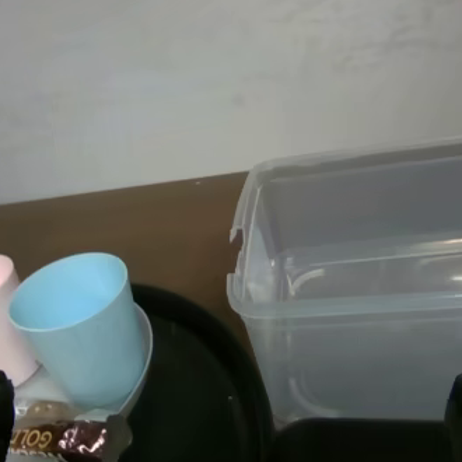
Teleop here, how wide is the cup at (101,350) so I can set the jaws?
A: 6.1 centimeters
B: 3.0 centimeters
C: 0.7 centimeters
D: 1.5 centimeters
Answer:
A
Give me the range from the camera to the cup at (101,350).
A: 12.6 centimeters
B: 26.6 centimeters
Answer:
B
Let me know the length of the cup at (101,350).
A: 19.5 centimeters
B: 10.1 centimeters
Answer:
B
